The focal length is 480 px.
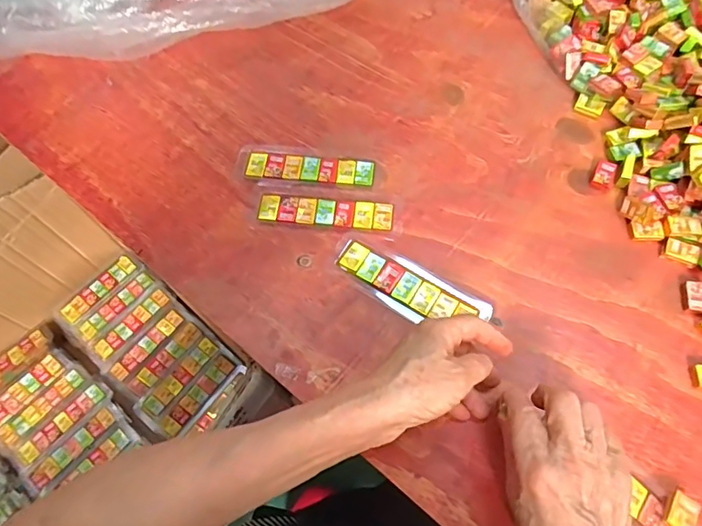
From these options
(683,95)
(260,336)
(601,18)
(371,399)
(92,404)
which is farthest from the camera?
(92,404)

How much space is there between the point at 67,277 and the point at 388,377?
23.33 inches

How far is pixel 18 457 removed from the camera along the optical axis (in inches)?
25.33

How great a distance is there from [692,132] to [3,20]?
2.134 ft

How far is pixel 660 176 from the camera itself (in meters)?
0.431

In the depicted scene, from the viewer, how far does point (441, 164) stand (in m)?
0.460

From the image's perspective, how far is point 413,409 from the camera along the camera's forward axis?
0.927 ft

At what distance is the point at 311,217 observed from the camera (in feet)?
1.413

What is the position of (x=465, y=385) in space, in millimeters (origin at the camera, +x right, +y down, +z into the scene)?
(70, 75, 296)

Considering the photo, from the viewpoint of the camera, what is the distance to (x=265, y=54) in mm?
529

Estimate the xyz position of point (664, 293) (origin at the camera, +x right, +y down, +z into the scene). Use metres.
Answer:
(0.259, 0.025, 0.398)

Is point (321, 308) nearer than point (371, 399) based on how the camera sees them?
No

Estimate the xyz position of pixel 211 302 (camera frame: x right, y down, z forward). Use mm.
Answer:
(-118, 34, 408)

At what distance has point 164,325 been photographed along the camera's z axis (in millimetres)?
707

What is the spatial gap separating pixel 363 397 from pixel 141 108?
1.284ft

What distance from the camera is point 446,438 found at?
1.188 ft

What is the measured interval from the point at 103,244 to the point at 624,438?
680mm

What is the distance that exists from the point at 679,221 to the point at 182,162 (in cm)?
45.2

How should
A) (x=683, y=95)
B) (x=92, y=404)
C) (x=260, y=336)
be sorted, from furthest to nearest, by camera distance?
(x=92, y=404) > (x=683, y=95) > (x=260, y=336)

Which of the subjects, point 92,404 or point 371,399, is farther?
point 92,404

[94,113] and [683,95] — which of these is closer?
[683,95]

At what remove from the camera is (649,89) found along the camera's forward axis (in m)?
0.454

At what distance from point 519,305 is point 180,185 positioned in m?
0.328
